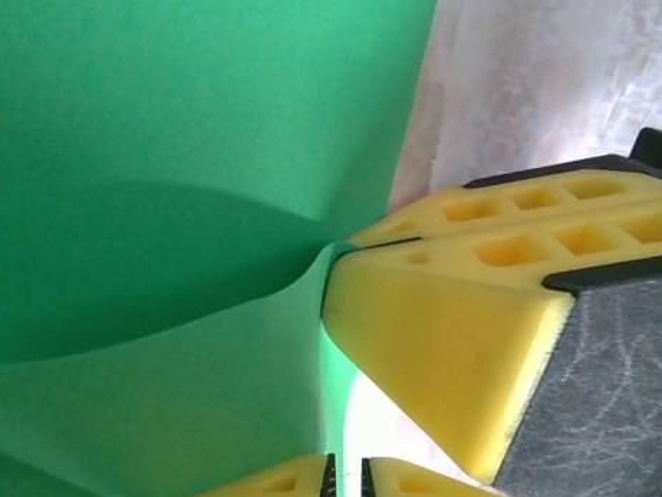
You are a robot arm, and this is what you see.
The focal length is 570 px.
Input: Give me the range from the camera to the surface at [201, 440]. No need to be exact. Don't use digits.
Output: Eighty-eight millimetres
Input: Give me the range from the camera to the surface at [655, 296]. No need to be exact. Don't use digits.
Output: Seventy-four millimetres
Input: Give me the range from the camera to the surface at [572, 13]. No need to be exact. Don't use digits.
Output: One hundred fifty-seven millimetres
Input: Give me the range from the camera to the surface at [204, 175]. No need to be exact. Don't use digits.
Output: Seventy-five millimetres
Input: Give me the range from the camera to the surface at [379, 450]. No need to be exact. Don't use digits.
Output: One hundred fifty-four millimetres
